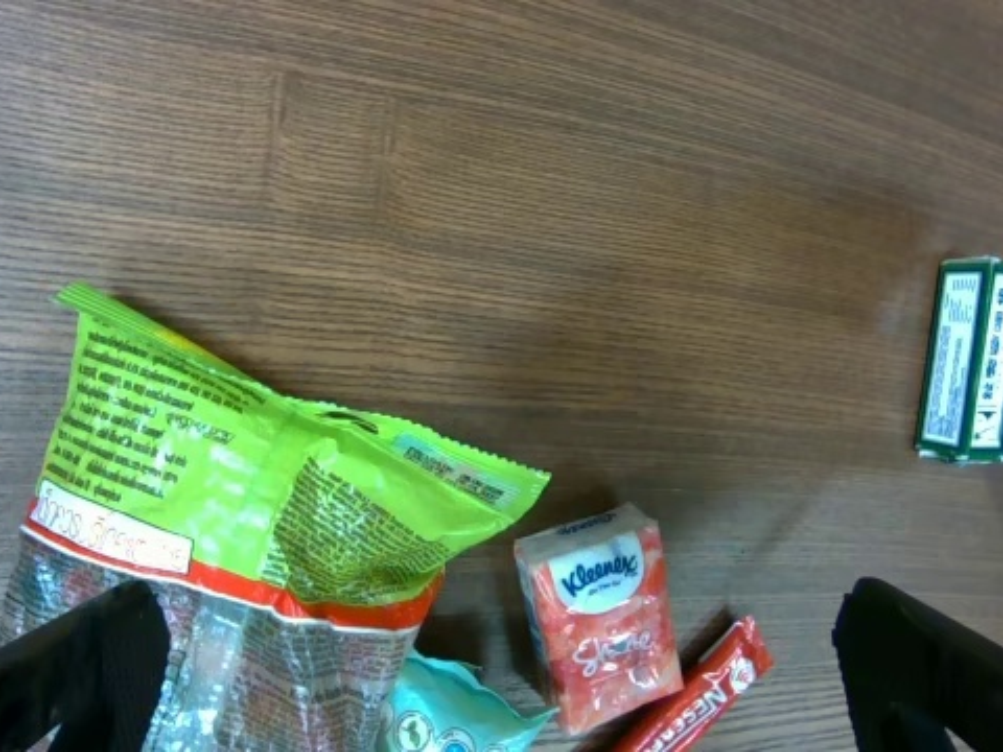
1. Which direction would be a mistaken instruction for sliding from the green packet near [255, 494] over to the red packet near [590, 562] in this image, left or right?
left
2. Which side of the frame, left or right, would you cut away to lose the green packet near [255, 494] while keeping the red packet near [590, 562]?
left
